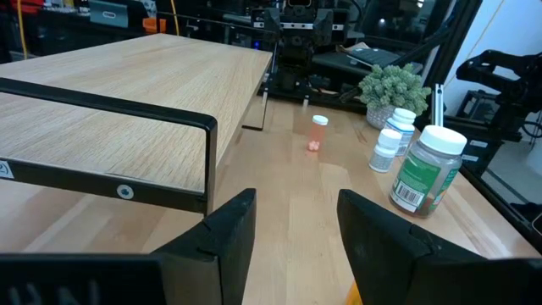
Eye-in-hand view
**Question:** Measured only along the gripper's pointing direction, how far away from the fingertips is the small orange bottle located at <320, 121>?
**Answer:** ~0.365 m

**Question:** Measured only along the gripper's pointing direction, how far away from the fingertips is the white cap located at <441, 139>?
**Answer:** ~0.227 m

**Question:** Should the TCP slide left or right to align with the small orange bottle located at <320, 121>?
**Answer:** Right

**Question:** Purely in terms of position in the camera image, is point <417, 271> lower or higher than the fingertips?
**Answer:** Lower

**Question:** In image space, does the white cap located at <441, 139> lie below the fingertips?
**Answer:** No

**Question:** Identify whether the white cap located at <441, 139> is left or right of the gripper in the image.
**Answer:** Right

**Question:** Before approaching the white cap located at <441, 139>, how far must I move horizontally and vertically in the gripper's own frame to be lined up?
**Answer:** Right: 0.197 m and down: 0.041 m

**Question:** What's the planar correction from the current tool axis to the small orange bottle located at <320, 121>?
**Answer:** Right: 0.069 m and down: 0.050 m

